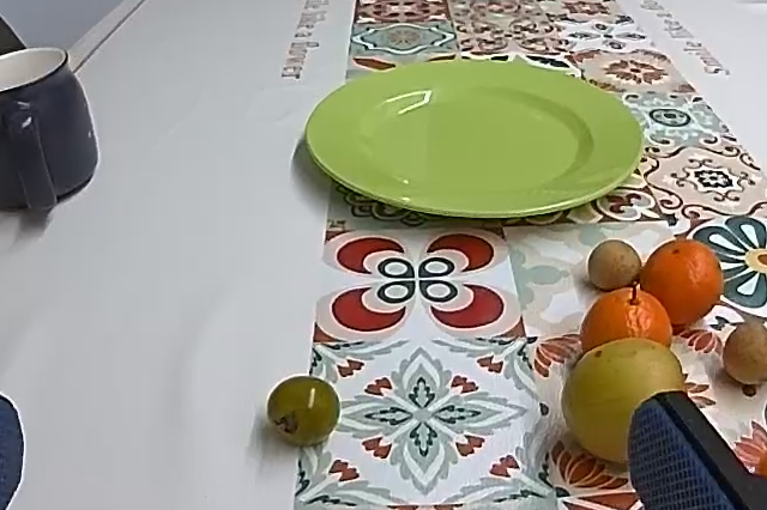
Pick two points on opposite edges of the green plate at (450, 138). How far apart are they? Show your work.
Real size ≈ 21.6 cm
Edge pixels: (306, 130), (639, 147)
Size in the image = √((639 − 306)² + (147 − 130)²) = 333 px
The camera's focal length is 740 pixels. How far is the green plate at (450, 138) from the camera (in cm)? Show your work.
Depth = focal length × real size / size in the image = 740 × 21.6 / 333 = 48.0 cm
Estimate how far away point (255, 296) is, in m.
0.37
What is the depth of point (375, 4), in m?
0.79
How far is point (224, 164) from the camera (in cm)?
49.2
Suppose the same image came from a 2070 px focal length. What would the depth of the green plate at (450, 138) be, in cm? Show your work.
Depth = focal length × real size / size in the image = 2070 × 21.6 / 333 = 134.3 cm
